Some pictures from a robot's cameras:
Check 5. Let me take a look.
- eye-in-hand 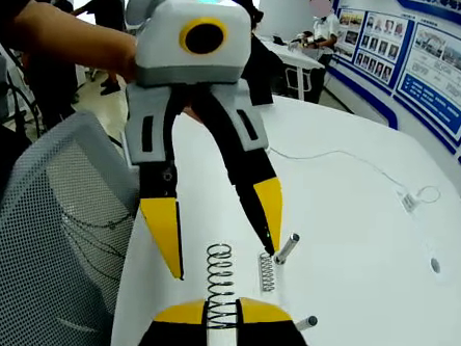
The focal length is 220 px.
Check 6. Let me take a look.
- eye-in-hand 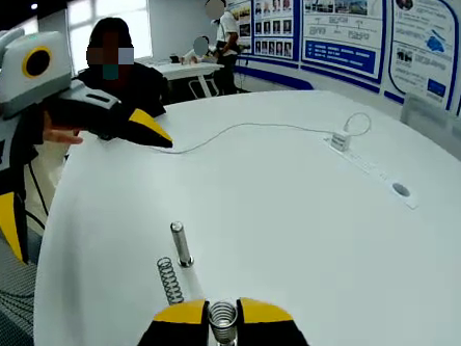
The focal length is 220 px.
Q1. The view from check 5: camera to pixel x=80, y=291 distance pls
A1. Roughly 197 mm

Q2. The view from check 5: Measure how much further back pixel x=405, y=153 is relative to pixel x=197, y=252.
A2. Roughly 392 mm

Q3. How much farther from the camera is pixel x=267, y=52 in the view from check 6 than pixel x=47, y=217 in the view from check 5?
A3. 2887 mm

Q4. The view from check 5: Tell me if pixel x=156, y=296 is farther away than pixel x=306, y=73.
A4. Nope

